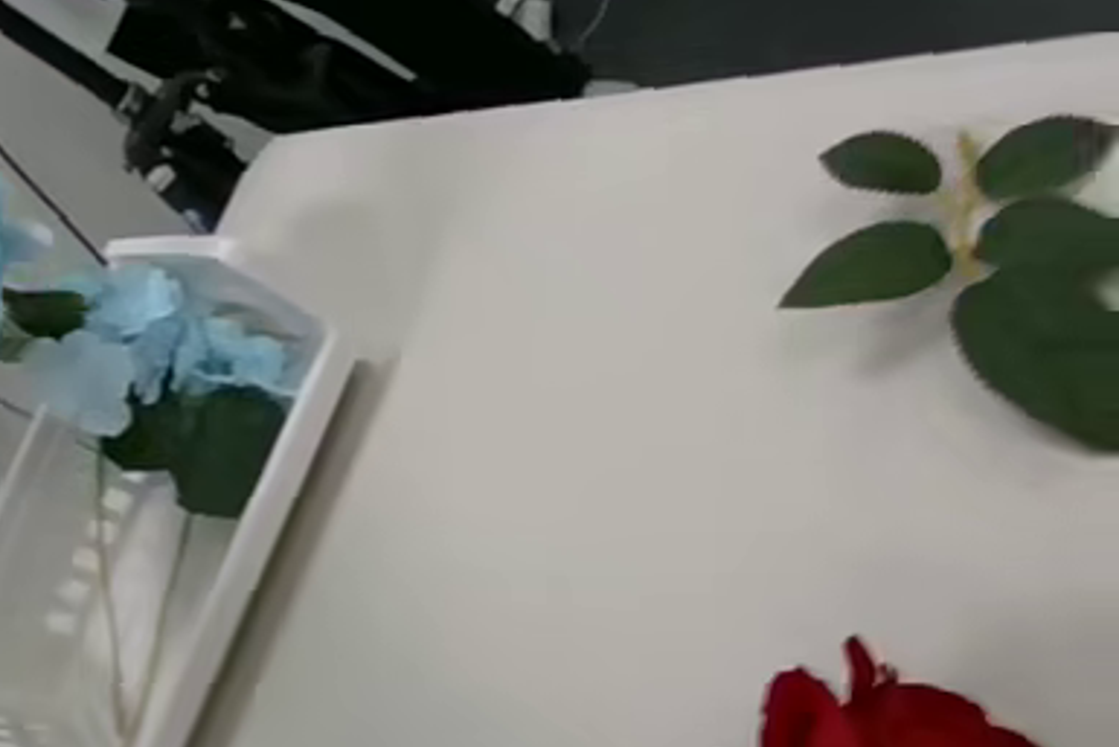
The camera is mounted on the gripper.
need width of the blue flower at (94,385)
2.3 inches

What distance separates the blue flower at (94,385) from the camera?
28.9 inches

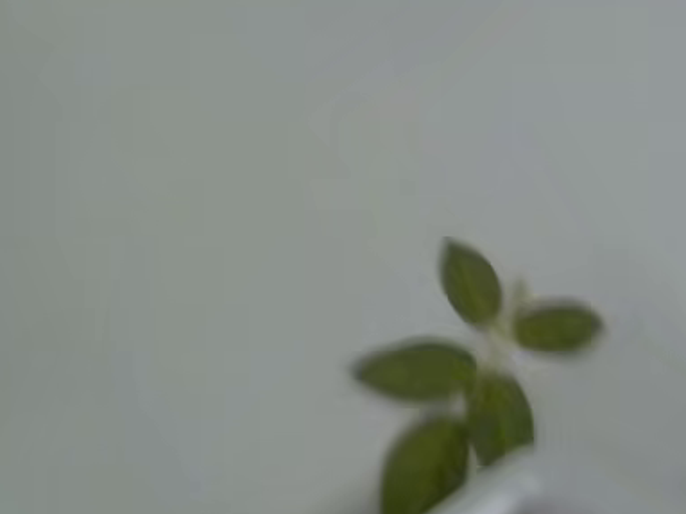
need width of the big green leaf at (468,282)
1.1 inches

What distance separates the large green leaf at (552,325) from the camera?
14.0 inches

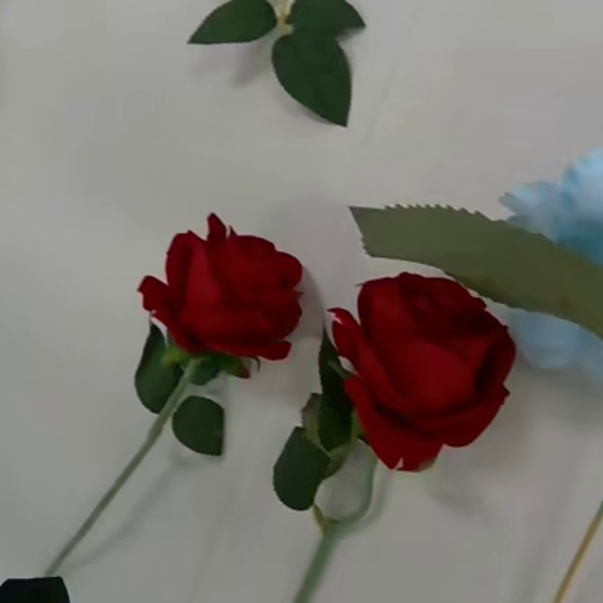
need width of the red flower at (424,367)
2.9 inches

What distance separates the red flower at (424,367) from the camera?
10.0 inches

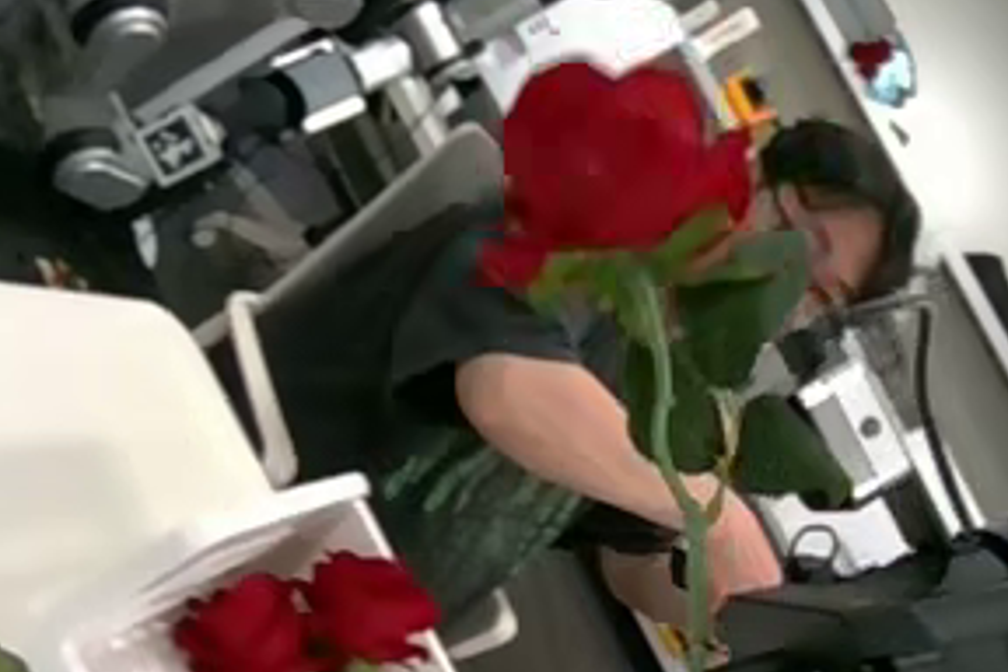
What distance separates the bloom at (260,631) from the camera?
30.1 inches

